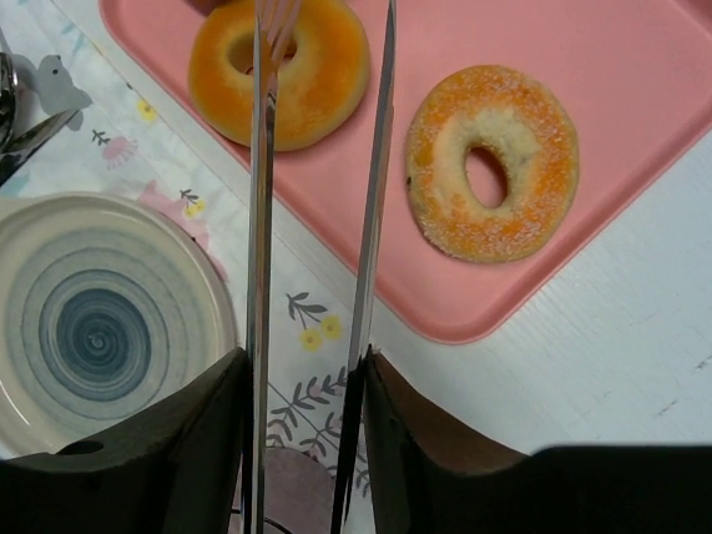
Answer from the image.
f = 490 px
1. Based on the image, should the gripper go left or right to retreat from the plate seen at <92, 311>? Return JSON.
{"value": "right"}
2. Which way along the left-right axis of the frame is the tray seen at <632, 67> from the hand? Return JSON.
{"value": "right"}
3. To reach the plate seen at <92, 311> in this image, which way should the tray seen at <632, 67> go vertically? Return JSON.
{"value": "down"}
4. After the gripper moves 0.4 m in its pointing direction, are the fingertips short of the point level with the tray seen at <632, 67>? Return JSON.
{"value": false}
